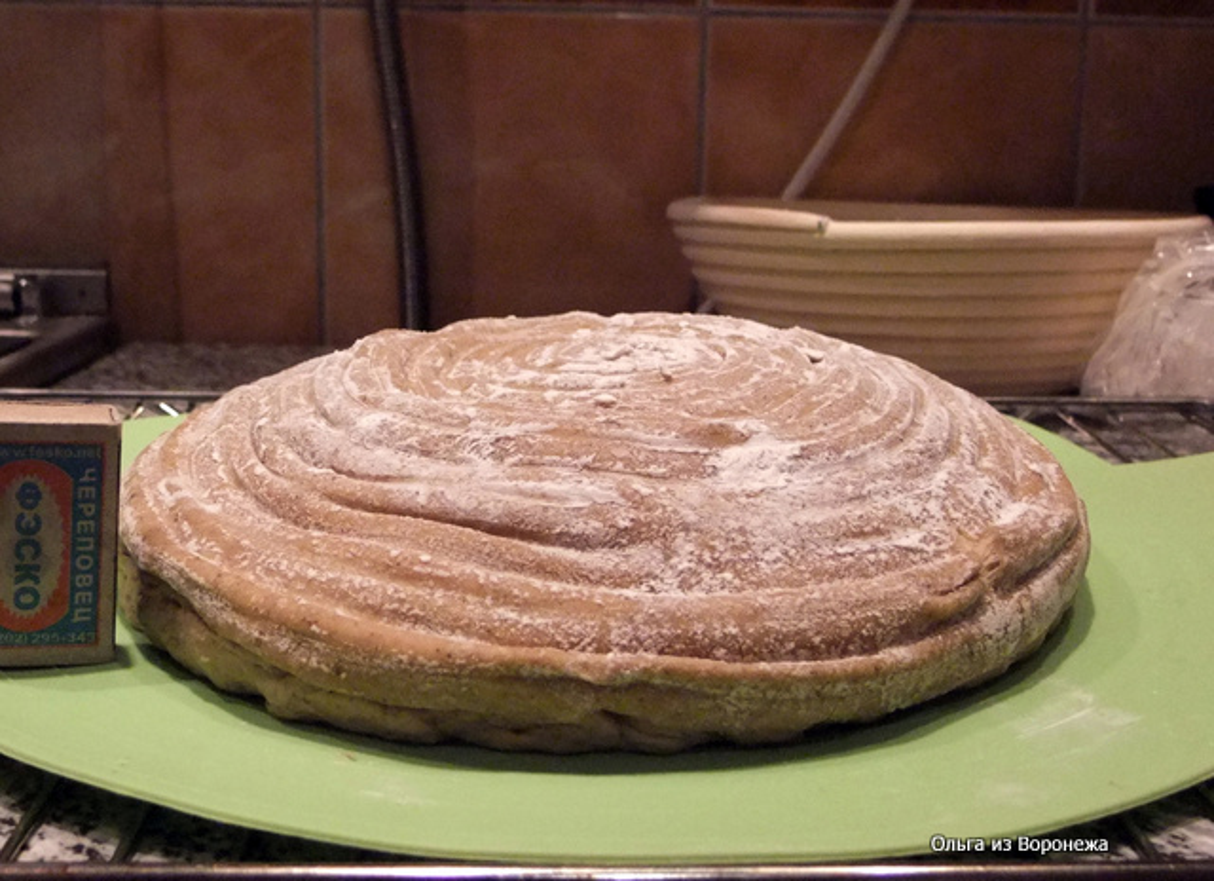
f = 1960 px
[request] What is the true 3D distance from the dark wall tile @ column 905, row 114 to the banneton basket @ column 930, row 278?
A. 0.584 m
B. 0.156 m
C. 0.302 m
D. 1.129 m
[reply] B
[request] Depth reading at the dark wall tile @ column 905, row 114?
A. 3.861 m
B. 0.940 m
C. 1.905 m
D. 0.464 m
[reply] B
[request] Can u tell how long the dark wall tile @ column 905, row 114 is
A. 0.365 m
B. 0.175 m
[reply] B
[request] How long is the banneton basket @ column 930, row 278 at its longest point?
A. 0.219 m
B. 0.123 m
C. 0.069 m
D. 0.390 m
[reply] A
